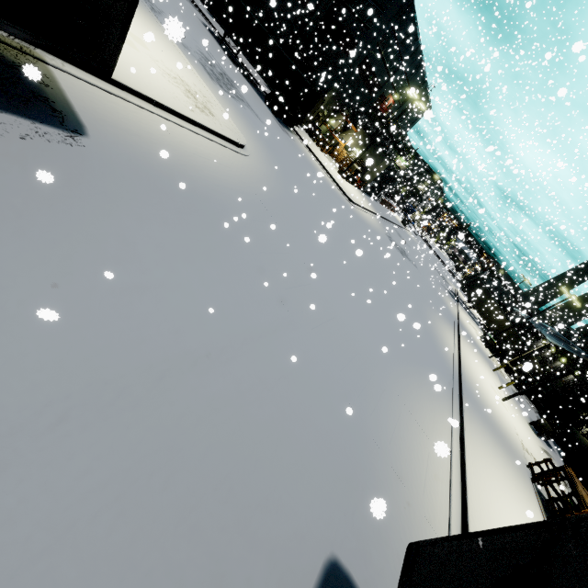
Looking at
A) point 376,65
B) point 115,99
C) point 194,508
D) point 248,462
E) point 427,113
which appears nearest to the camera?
point 194,508

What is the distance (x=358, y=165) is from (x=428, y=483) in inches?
1438

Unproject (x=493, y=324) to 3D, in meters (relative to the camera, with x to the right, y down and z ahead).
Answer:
(27.63, 4.26, 40.66)

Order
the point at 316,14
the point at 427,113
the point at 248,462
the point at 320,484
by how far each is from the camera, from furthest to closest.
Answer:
the point at 316,14, the point at 320,484, the point at 248,462, the point at 427,113

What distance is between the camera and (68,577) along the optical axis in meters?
2.65

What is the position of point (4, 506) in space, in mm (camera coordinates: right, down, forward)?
(-2588, 1899, 2625)

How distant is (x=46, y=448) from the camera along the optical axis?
3043 millimetres

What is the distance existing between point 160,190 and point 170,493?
642 cm

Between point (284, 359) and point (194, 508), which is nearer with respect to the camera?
point (194, 508)

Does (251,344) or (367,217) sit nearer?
(251,344)

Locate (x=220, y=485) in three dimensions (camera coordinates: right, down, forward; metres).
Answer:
(-1.02, 2.64, 4.05)

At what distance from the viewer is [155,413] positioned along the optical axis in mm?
4027

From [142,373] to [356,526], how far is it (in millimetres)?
4629

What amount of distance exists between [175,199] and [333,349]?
5.88 metres

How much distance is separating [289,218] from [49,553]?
11.9 m

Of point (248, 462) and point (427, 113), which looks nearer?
point (427, 113)

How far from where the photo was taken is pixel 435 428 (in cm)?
1052

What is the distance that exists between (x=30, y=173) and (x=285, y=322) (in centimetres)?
570

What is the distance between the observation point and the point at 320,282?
1099 cm

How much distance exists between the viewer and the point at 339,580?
448 cm

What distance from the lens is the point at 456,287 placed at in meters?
63.9

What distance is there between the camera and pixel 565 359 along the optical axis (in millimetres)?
39875

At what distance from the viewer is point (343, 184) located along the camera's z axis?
99.7 feet
